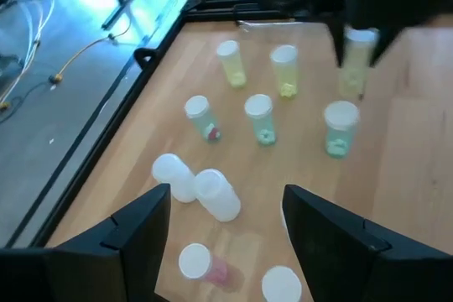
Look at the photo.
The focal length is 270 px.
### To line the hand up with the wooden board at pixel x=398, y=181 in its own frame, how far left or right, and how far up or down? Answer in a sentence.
Move the gripper 0.266 m right and 0.111 m down.

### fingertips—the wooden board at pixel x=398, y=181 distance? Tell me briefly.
About 0.380 m straight-line.

